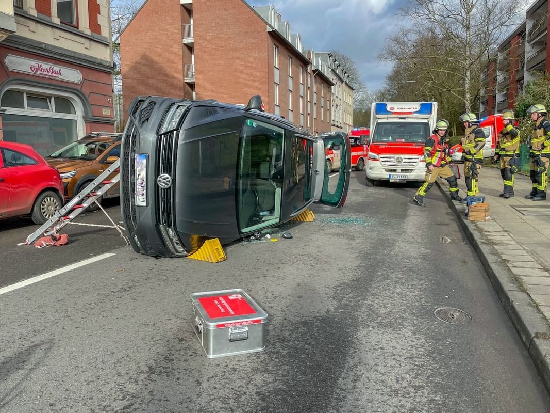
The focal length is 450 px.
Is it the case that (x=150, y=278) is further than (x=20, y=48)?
No

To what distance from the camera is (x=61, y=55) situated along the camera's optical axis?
1634 centimetres

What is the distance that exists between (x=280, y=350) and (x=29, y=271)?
371cm

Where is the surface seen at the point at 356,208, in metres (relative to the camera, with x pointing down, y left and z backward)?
(0.06, -1.99, -11.15)

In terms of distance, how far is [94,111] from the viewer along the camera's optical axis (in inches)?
728

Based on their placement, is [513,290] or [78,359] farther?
[513,290]

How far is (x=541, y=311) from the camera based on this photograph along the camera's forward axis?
405 cm

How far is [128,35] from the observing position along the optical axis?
3657cm

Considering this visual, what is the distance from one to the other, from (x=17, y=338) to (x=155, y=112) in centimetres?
282

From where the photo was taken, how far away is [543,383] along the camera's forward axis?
3142 mm

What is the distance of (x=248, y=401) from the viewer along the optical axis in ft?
9.32

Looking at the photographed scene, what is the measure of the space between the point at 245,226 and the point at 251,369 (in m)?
3.39

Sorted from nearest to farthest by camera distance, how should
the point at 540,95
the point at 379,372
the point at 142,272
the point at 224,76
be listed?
the point at 379,372 → the point at 142,272 → the point at 540,95 → the point at 224,76

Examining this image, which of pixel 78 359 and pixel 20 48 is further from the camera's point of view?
pixel 20 48

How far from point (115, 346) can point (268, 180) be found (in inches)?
150

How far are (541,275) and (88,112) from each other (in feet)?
56.4

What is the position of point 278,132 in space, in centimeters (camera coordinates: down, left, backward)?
(-113, -5, -699)

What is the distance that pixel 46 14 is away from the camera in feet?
52.3

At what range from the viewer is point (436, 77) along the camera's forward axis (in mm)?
35355

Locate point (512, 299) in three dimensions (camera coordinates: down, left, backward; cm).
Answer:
(88, -225, -434)

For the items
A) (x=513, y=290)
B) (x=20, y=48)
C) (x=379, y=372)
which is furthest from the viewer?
(x=20, y=48)

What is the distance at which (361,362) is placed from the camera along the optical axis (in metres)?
3.38

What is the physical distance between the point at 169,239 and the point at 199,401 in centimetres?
307
